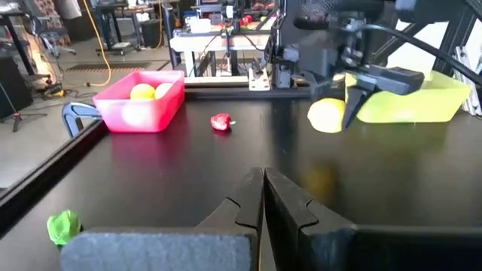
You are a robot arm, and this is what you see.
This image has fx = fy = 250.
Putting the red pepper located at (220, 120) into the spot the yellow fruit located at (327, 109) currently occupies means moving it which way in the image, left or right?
right
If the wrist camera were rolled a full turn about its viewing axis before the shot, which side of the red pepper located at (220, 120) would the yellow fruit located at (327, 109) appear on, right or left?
right
